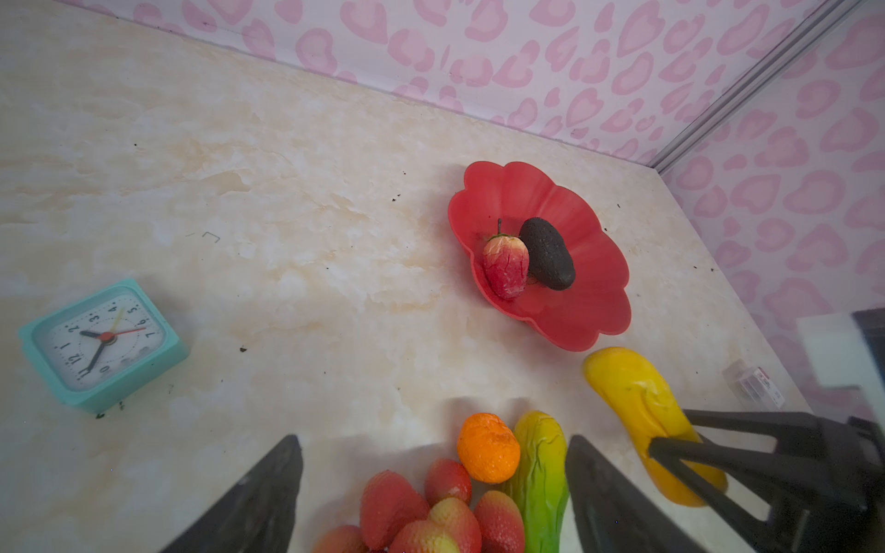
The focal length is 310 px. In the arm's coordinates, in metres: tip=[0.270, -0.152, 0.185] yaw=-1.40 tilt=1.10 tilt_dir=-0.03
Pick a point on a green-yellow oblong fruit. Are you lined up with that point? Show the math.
Green-yellow oblong fruit: pixel (536, 488)
Where the gripper would land if it went straight down: (343, 482)
Offset right in the picture ≈ 0.137 m
Offset up in the picture ≈ -0.005 m
Picture right, in the arm's axes = (cos(yaw), sin(yaw)) = (cos(-1.40), sin(-1.40)) = (0.170, -0.985)
Picture up, in the arm's axes = (-sin(yaw), cos(yaw)) = (0.985, 0.170)
Move = offset right × picture right + offset up × picture up = 0.137 × (0.170, -0.985) + (-0.005) × (0.985, 0.170) = (0.018, -0.136) m
Goal = tip + move = (0.270, -0.152) + (0.018, -0.136) = (0.288, -0.288) m
Distance to move = √(0.018² + (-0.136)²) = 0.137 m
Lined up (within 0.02 m)? 0.137 ≥ 0.02, so no
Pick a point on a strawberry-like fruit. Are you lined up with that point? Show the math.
Strawberry-like fruit: pixel (392, 503)
Where the gripper would land if it went straight down: (343, 482)
Offset right in the picture ≈ 0.021 m
Offset up in the picture ≈ -0.012 m
Picture right, in the arm's axes = (cos(yaw), sin(yaw)) = (cos(-1.40), sin(-1.40)) = (0.170, -0.985)
Picture up, in the arm's axes = (-sin(yaw), cos(yaw)) = (0.985, 0.170)
Move = offset right × picture right + offset up × picture up = 0.021 × (0.170, -0.985) + (-0.012) × (0.985, 0.170) = (-0.008, -0.023) m
Goal = tip + move = (0.270, -0.152) + (-0.008, -0.023) = (0.262, -0.175) m
Distance to move = √((-0.008)² + (-0.023)²) = 0.024 m
Lined up (within 0.02 m)? 0.024 ≥ 0.02, so no
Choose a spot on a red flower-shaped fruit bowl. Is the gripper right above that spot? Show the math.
Red flower-shaped fruit bowl: pixel (511, 192)
Where the gripper would land if it went straight down: (343, 482)
Offset right in the picture ≈ 0.177 m
Offset up in the picture ≈ 0.320 m
Picture right, in the arm's axes = (cos(yaw), sin(yaw)) = (cos(-1.40), sin(-1.40)) = (0.170, -0.985)
Picture up, in the arm's axes = (-sin(yaw), cos(yaw)) = (0.985, 0.170)
Move = offset right × picture right + offset up × picture up = 0.177 × (0.170, -0.985) + 0.320 × (0.985, 0.170) = (0.345, -0.120) m
Goal = tip + move = (0.270, -0.152) + (0.345, -0.120) = (0.615, -0.272) m
Distance to move = √(0.345² + (-0.120)²) = 0.365 m
Lined up (within 0.02 m)? 0.365 ≥ 0.02, so no
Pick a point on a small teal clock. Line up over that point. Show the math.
Small teal clock: pixel (106, 344)
Where the gripper would land if it went straight down: (343, 482)
Offset right in the picture ≈ -0.164 m
Offset up in the picture ≈ 0.069 m
Picture right, in the arm's axes = (cos(yaw), sin(yaw)) = (cos(-1.40), sin(-1.40)) = (0.170, -0.985)
Picture up, in the arm's axes = (-sin(yaw), cos(yaw)) = (0.985, 0.170)
Move = offset right × picture right + offset up × picture up = -0.164 × (0.170, -0.985) + 0.069 × (0.985, 0.170) = (0.040, 0.173) m
Goal = tip + move = (0.270, -0.152) + (0.040, 0.173) = (0.310, 0.021) m
Distance to move = √(0.040² + 0.173²) = 0.178 m
Already lined up (within 0.02 m)? 0.178 ≥ 0.02, so no
